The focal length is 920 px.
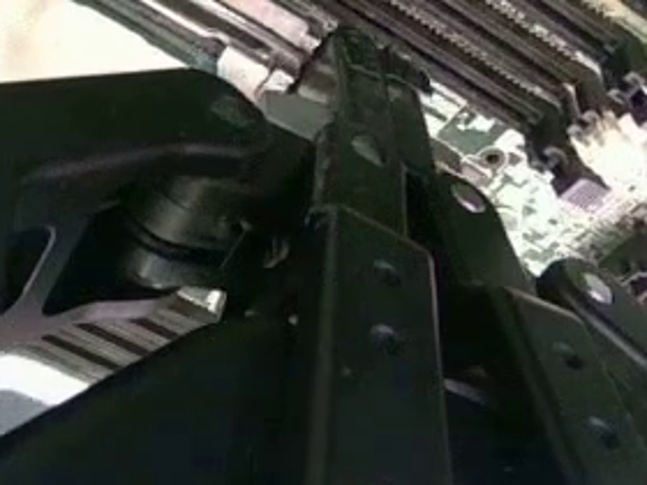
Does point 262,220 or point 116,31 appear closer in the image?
point 262,220

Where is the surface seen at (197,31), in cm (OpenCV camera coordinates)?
(-2.3, -3.9, 16.5)

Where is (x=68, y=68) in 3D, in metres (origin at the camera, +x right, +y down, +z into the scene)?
(-0.048, -0.033, 0.169)

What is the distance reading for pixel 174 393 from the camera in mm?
76

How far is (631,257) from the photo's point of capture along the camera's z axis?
7.89 inches

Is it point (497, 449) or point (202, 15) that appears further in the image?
point (202, 15)

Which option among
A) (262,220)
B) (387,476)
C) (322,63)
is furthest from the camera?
(322,63)

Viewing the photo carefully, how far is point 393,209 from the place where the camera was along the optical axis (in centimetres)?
11.1

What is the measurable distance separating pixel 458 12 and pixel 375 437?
10.8cm

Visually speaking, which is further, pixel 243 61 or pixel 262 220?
pixel 243 61

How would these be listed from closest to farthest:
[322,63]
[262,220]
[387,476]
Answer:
[387,476], [262,220], [322,63]

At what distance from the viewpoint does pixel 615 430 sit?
0.09 m

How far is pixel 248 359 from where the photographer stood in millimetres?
83

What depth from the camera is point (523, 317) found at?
0.10 m

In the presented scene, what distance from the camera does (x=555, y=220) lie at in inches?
7.81

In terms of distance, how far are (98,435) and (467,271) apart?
0.171ft

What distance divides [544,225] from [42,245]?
131 millimetres

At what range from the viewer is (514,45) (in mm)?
164

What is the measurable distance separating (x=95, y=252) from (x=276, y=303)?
2.3cm

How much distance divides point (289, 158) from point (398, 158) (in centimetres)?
1.6

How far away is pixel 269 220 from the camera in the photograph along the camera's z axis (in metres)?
0.11

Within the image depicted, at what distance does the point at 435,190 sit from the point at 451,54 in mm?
51

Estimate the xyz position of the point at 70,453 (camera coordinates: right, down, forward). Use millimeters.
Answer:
(-18, 15, 67)
